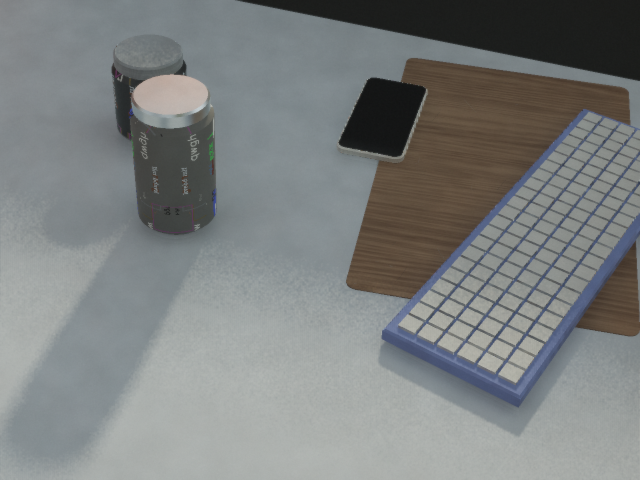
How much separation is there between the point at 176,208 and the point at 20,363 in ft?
0.666

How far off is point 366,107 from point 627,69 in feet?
1.942

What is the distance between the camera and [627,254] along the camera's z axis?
995mm

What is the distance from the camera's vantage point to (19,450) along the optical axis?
2.590 ft

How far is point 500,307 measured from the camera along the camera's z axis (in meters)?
0.907

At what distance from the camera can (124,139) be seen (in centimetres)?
110.6

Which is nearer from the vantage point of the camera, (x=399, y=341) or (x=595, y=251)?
(x=399, y=341)

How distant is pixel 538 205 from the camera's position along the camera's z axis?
3.358 feet

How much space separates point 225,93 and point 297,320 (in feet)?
1.224

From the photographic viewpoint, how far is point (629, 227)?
1.005 metres

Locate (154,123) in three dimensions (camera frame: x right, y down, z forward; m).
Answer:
(-0.144, -0.102, 0.907)

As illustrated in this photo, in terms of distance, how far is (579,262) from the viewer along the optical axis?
0.962m

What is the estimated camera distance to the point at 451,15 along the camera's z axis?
63.22 inches

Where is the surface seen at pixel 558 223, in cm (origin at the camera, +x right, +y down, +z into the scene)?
(22.9, -1.6, 100.0)

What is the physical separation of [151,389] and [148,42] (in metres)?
0.402

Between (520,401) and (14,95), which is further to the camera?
(14,95)

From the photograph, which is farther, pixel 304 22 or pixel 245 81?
pixel 304 22
